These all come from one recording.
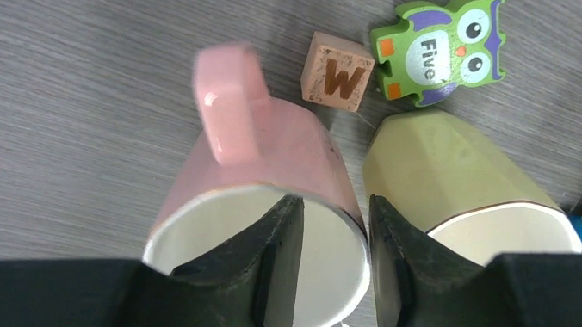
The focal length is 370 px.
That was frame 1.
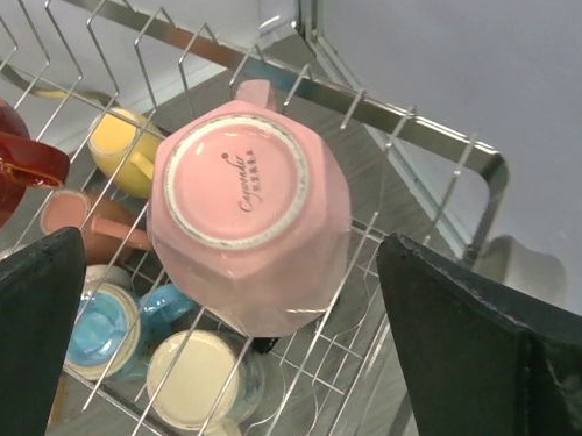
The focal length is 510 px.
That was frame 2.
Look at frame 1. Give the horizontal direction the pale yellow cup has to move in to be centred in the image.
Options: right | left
left
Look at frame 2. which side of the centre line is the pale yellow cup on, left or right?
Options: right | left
left
